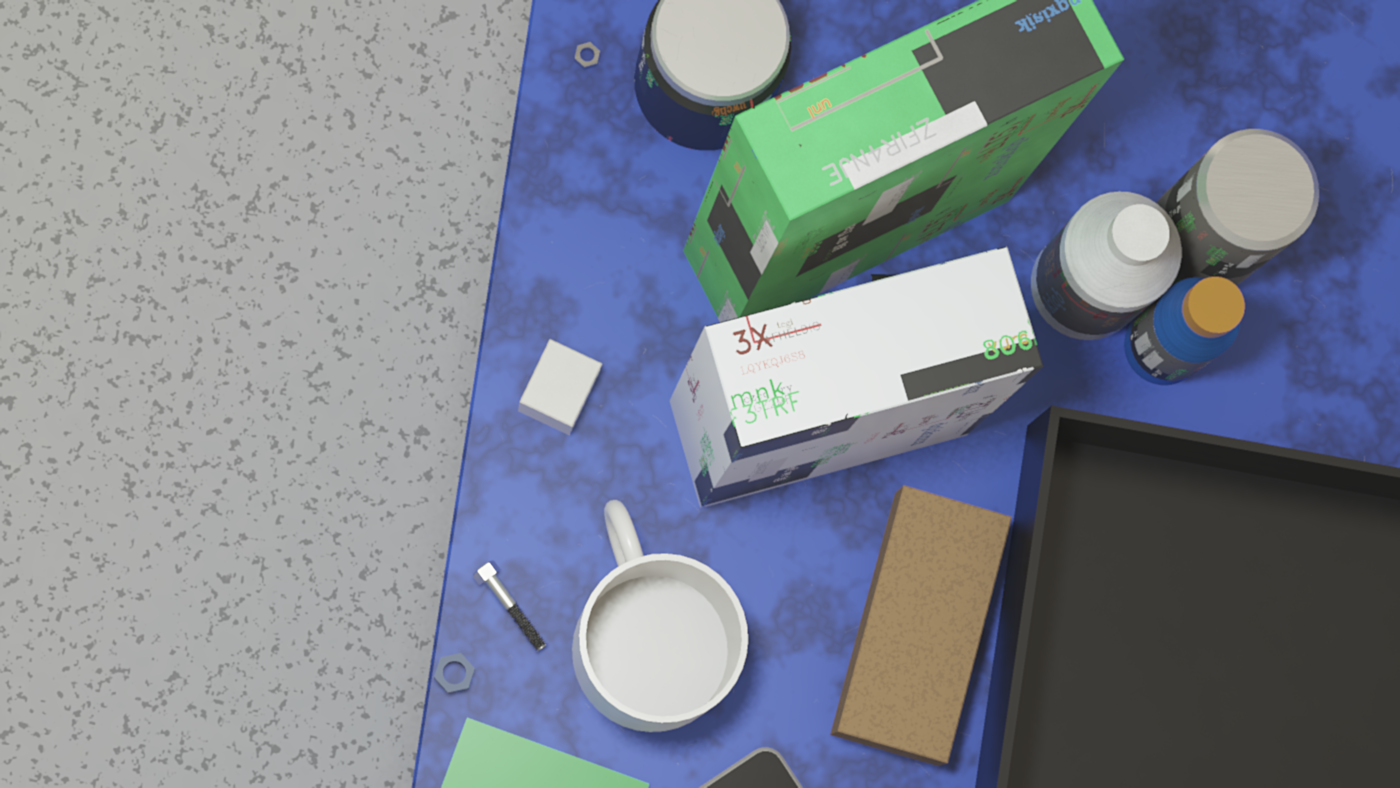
Q1. the depth at the nut near (447, 661) in feet? Say it as you would aloud.
A1. Five feet.

Q2. What distance is the bottle near (1106, 265) from the camera at in feet? Say it as you would aloud.
A2. Five feet.

Q3. How much distance separates the camera from the block near (559, 387) in feet? Say it as you would aloud.
A3. Five feet.

Q4. Estimate how far from the lens the surface at (1046, 565) is. Answer in feet. Say it as you would aloud.
A4. Five feet.

Q5. Tell me how far into the scene the box near (921, 626) sits, measured from the camera. Answer in feet. Say it as you would aloud.
A5. Five feet.

